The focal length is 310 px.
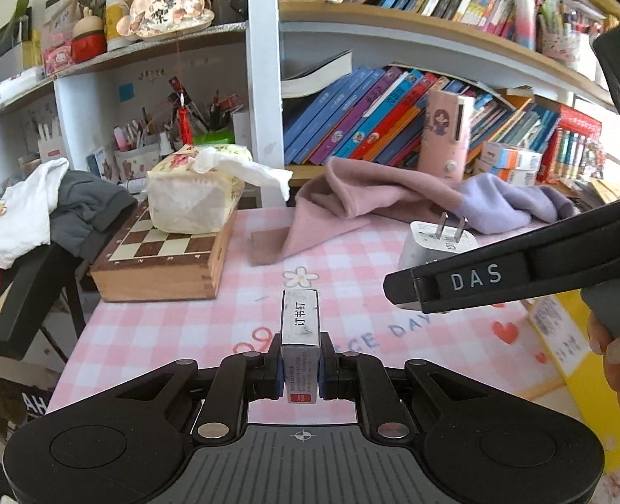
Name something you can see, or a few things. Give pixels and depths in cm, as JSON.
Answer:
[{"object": "tissue pack", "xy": [193, 200], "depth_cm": 30.2}, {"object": "small box", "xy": [300, 332], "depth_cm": 11.0}, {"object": "counter", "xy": [172, 328], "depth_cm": 27.7}, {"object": "bookshelf", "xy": [386, 106], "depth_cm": 49.5}]

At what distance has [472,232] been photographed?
43.4 cm

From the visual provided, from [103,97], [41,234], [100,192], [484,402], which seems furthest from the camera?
[103,97]

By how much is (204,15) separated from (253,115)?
182mm

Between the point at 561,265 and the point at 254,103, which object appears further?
the point at 254,103

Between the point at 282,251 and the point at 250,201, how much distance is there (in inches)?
7.14

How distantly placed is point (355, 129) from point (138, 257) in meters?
0.412

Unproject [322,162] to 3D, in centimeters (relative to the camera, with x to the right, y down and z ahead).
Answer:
(2.3, -16.4, 54.6)

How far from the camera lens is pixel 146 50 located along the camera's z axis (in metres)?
0.436

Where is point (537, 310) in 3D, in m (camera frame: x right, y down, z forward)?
(0.249, 0.060, 0.264)

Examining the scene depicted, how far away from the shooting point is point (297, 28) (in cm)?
45.2

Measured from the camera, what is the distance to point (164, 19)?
0.308 meters

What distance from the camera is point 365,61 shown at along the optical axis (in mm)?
585

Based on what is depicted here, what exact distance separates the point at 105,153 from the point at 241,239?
44.7 centimetres

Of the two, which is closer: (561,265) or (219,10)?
(561,265)

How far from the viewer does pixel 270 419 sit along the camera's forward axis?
205 millimetres

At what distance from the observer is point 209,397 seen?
6.9cm

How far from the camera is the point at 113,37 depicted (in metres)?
0.348
